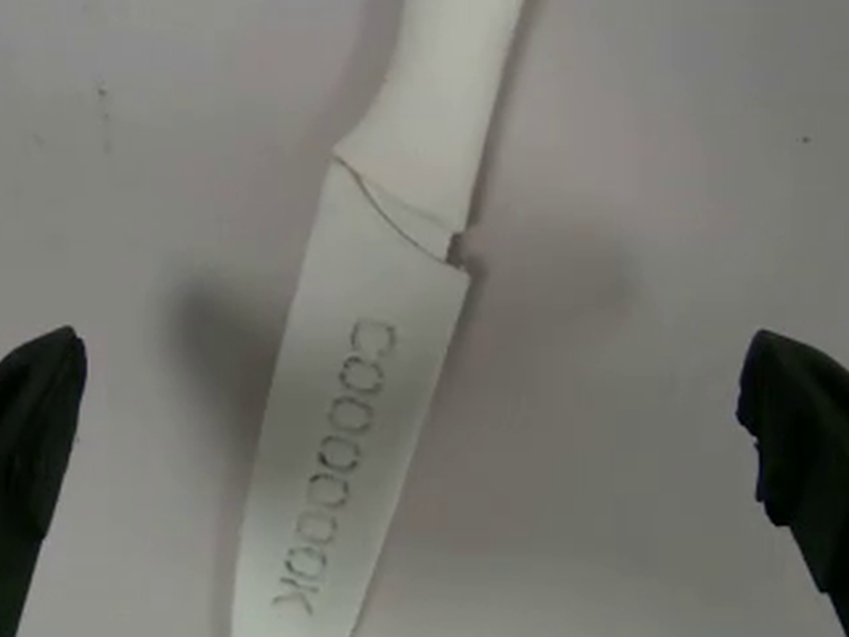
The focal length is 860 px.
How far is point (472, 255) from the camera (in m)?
0.165
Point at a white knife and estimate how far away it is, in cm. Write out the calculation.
Position in the image: (382, 284)
Edges: (291, 307), (444, 347)
Size in the image = √((444 − 291)² + (347 − 307)²) = 158 px
True size ≈ 3.0 cm
Distance from the camera = focal length × true size ÷ size in the image = 860 × 3.0 ÷ 158 = 16.3 cm
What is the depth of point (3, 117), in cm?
16.0
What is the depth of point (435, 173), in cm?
15.0
